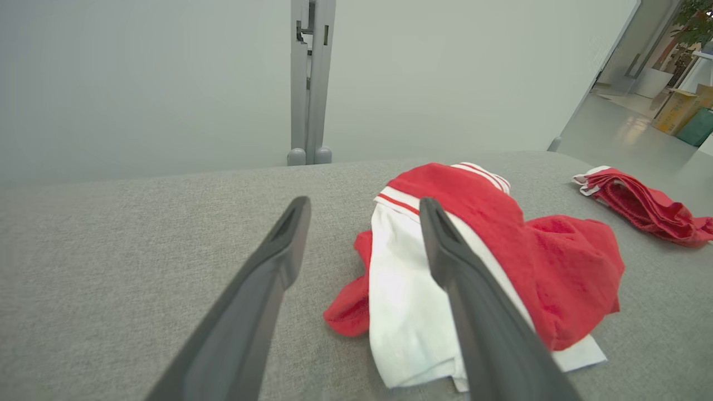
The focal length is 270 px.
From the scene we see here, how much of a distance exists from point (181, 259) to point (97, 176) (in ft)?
1.586

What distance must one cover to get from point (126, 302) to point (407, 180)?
0.210 m

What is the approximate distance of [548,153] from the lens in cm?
56.4

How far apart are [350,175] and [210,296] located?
0.695 feet

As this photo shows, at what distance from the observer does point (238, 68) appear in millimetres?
495

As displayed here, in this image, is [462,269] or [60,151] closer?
[462,269]

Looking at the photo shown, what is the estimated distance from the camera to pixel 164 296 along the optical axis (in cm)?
18.1

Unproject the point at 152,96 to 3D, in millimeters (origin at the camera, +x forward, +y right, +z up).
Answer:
(468, -364, 171)

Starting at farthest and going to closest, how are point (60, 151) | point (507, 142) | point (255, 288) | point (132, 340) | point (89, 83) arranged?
point (507, 142)
point (60, 151)
point (89, 83)
point (132, 340)
point (255, 288)

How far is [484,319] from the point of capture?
0.061 metres

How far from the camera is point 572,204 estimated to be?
37.1cm

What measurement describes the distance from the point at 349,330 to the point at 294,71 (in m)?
0.510

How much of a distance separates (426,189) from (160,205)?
0.815ft

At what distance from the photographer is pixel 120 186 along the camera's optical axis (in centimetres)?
27.3

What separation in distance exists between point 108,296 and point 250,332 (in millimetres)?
186

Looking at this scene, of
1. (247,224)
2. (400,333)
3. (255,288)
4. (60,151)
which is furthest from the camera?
(60,151)

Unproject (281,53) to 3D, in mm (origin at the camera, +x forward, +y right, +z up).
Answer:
(507, -144, 263)

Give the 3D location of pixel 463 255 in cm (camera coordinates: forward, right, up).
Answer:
(7.6, 3.0, -1.8)

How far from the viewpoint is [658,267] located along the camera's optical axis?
0.289m

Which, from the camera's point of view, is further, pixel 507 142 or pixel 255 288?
pixel 507 142

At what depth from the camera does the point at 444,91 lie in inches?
27.46

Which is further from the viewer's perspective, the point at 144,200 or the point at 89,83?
the point at 89,83

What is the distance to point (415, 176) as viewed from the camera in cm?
19.9
